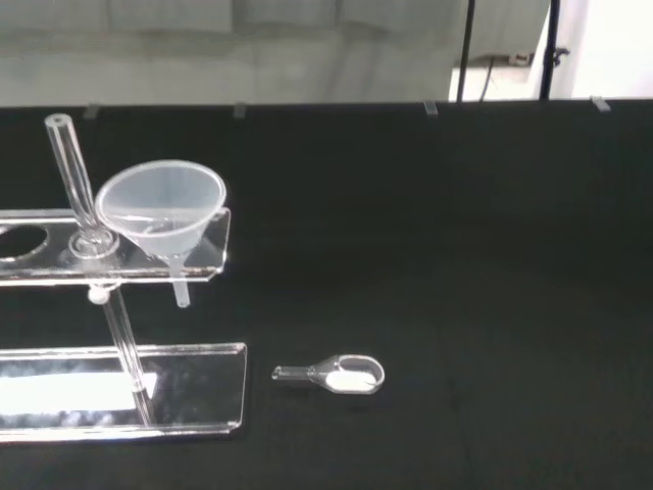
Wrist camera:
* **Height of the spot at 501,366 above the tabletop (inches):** 0.0
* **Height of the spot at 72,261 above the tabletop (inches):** 7.2
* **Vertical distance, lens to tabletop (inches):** 19.1
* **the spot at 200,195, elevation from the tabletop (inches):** 8.1
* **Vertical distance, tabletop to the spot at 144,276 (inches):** 7.0
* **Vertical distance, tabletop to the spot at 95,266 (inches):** 7.1
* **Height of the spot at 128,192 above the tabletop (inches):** 8.2
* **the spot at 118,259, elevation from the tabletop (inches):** 7.2
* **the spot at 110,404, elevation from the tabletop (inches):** 0.0
